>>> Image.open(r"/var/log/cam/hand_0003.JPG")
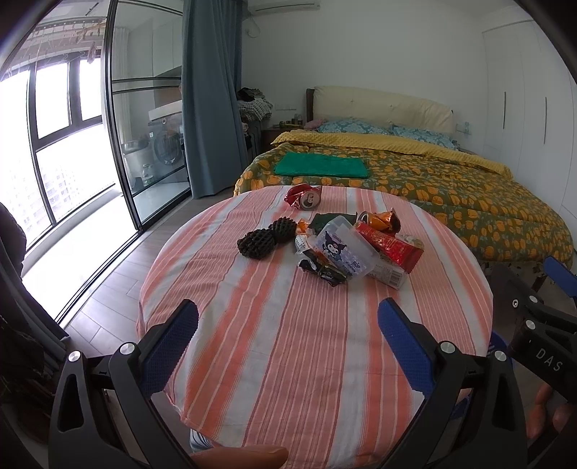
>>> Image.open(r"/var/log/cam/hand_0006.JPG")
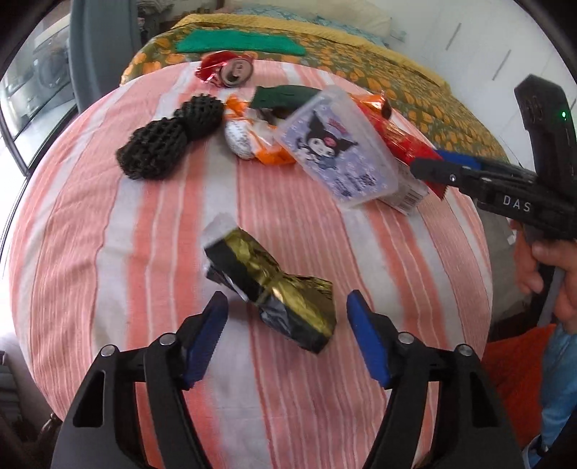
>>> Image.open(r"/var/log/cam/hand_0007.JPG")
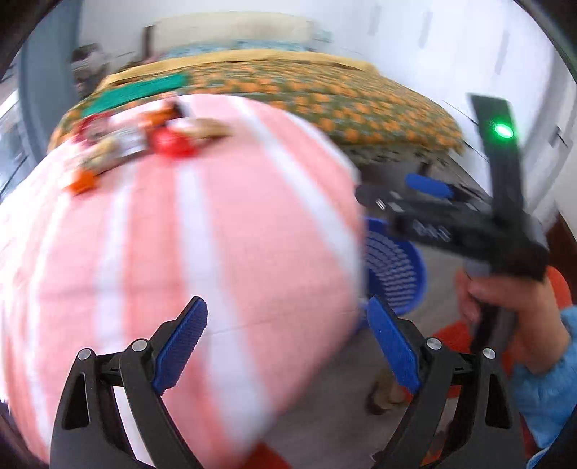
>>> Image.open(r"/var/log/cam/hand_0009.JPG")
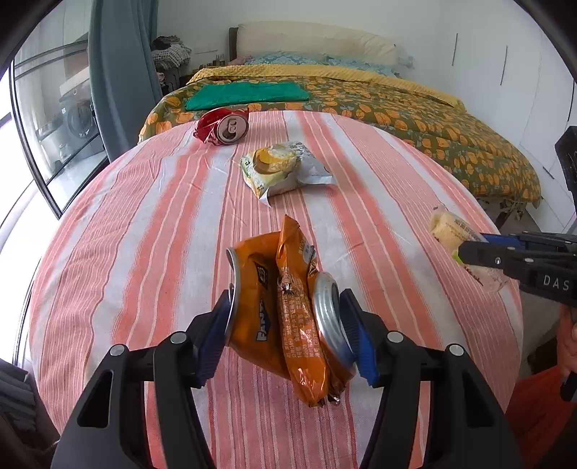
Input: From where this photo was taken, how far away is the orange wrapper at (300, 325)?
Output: 0.08 metres
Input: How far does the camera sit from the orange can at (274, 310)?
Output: 0.10 metres
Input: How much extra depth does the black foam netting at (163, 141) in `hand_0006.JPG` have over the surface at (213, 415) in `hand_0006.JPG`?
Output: 0.05 metres
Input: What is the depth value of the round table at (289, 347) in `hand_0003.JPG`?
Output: 0.24 metres
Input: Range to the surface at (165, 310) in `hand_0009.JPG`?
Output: 0.14 metres
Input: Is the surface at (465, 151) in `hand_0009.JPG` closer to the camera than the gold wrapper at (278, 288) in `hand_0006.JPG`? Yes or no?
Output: no
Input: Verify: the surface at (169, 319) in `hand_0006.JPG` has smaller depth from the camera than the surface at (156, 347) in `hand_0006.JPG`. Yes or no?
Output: no
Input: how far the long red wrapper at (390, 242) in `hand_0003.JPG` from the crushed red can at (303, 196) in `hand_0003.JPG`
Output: 0.28 metres
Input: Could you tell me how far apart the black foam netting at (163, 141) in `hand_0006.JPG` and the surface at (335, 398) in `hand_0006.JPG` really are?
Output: 0.22 metres
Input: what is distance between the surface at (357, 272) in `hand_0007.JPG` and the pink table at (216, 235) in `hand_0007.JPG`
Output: 0.12 metres
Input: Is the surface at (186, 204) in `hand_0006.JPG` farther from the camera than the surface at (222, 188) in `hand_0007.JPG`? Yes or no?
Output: no
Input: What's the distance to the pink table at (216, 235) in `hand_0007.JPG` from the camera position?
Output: 0.17 metres
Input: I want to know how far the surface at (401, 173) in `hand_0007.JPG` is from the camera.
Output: 1.18 metres
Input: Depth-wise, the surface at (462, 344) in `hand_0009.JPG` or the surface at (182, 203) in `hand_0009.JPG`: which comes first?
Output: the surface at (462, 344) in `hand_0009.JPG`
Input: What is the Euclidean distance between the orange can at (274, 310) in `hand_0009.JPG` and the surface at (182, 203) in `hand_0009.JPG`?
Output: 0.18 metres
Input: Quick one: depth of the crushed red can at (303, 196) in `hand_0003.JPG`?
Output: 0.52 metres
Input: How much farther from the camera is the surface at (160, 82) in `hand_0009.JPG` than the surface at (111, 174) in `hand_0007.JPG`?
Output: 1.14 metres
